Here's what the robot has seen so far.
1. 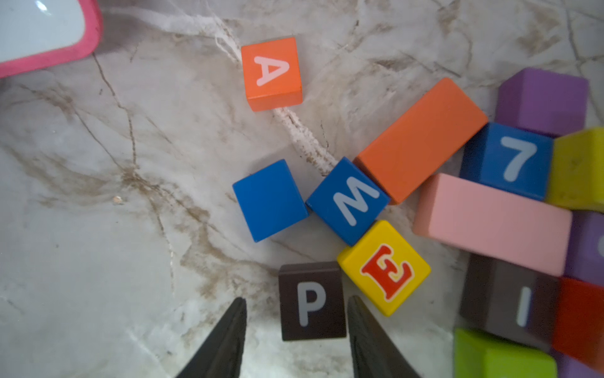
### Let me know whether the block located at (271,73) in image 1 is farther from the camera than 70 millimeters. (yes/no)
yes

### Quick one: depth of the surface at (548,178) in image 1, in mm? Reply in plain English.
Approximately 98 millimeters.

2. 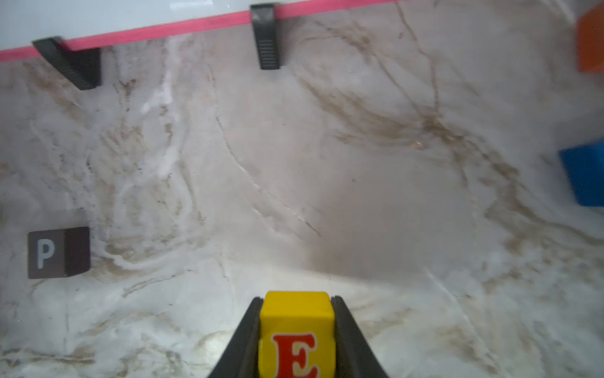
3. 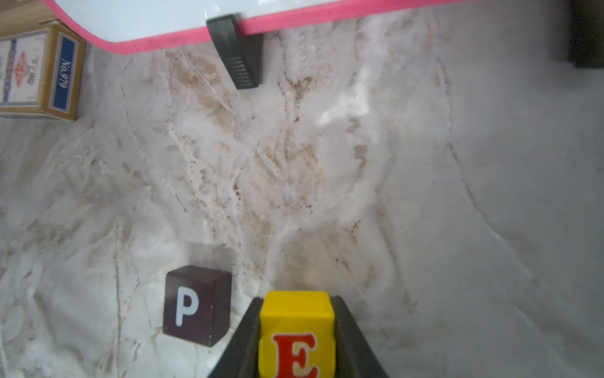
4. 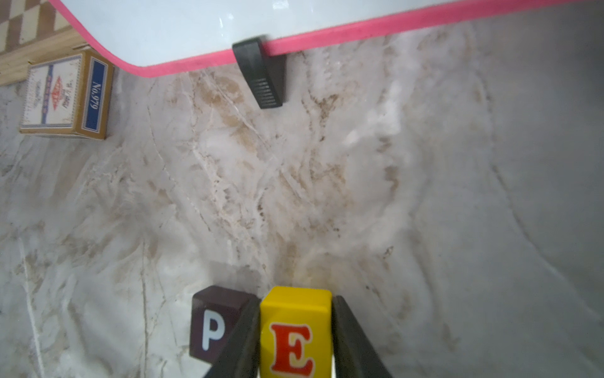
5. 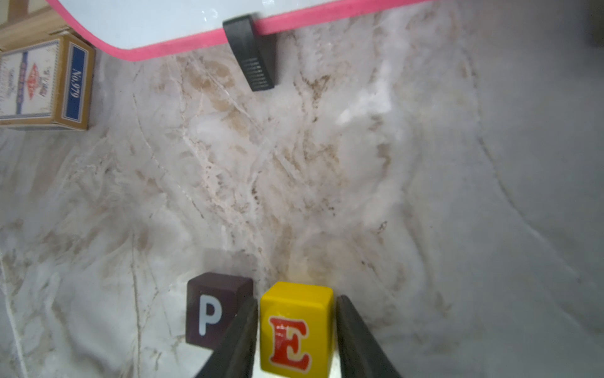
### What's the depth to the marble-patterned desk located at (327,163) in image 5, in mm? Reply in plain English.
It's 105 millimeters away.

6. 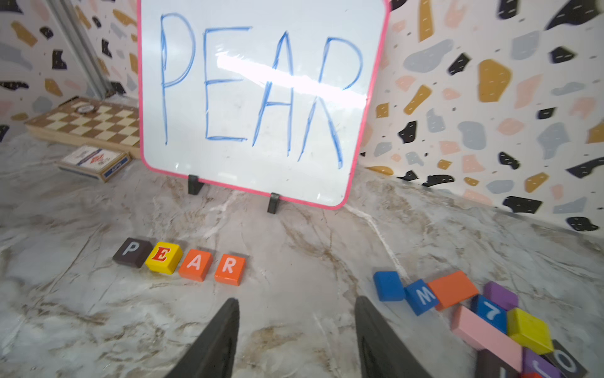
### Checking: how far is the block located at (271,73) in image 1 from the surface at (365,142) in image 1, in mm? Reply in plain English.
61 millimeters or so.

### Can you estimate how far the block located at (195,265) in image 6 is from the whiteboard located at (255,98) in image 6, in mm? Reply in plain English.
Close to 228 millimeters.

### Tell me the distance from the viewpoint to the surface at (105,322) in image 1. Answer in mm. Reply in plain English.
Estimated at 116 millimeters.

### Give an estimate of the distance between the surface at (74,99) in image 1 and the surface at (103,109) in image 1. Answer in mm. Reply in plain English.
approx 21 millimeters

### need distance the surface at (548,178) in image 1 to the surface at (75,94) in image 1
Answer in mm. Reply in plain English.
Around 261 millimeters, point to point.

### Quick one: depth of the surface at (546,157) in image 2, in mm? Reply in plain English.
Approximately 117 millimeters.

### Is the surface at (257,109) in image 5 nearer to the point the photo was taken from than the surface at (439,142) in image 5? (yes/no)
no

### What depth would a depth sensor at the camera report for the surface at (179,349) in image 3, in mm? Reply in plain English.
Around 125 millimeters.

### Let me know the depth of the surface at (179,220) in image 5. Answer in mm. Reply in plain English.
Close to 132 millimeters.

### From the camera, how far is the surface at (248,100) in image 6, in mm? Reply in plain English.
Its depth is about 315 millimeters.

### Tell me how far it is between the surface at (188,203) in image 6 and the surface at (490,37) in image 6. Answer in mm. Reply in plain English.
It comes to 499 millimeters.

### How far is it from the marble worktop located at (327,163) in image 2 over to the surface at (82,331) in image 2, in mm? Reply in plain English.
Estimated: 207 millimeters.

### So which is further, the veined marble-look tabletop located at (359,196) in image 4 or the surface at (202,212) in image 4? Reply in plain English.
Farther: the surface at (202,212) in image 4

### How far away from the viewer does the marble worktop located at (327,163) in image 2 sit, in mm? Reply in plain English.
Looks like 133 millimeters.

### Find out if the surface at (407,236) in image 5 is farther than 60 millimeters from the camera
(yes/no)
yes

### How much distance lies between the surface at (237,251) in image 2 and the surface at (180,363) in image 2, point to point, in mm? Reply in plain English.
Around 80 millimeters.

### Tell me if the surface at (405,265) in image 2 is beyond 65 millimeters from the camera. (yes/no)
yes

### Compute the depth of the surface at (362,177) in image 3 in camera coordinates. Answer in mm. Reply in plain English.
That's 99 millimeters.

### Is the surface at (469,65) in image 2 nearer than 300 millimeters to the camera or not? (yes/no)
yes

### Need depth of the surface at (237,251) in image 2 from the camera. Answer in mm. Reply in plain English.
138 millimeters, roughly.

